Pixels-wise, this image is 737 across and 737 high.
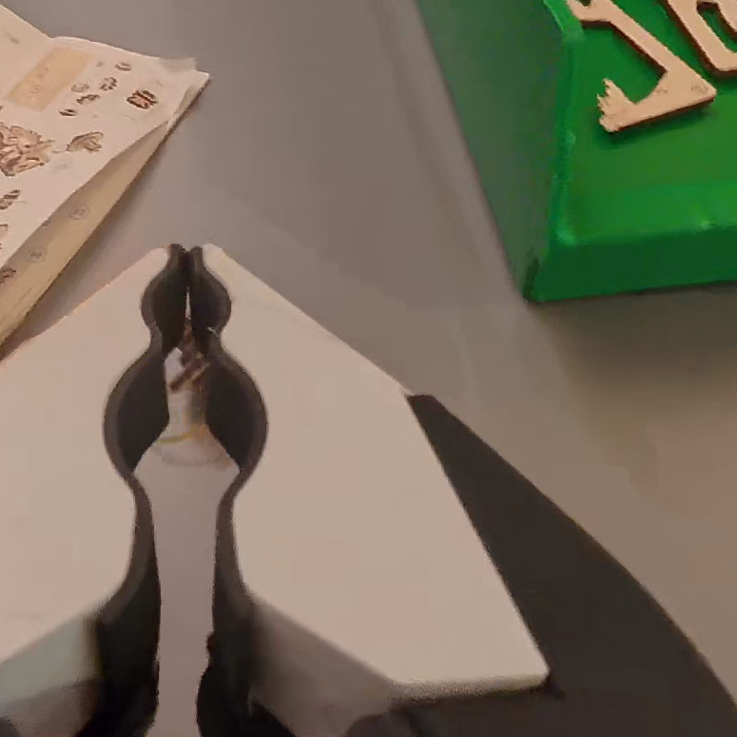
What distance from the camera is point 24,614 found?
0.211 ft

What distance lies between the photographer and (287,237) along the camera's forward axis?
0.897ft

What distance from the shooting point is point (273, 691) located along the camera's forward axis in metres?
0.076

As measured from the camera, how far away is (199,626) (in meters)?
0.201

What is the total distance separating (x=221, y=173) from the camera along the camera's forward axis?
289 millimetres
